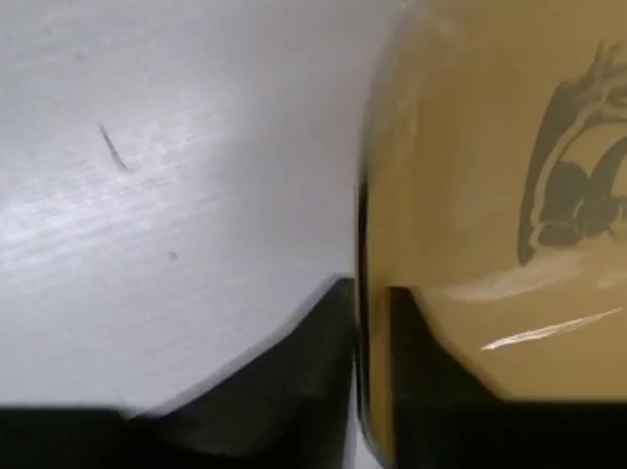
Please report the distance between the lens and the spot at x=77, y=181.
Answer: Roughly 26 centimeters from the viewpoint.
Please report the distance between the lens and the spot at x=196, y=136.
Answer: Roughly 26 centimeters from the viewpoint.
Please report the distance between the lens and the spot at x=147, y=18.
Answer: Roughly 25 centimeters from the viewpoint.
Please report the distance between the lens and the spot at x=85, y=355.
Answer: Roughly 27 centimeters from the viewpoint.
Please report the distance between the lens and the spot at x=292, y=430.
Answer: Roughly 7 centimeters from the viewpoint.
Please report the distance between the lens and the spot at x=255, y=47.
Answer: Roughly 25 centimeters from the viewpoint.
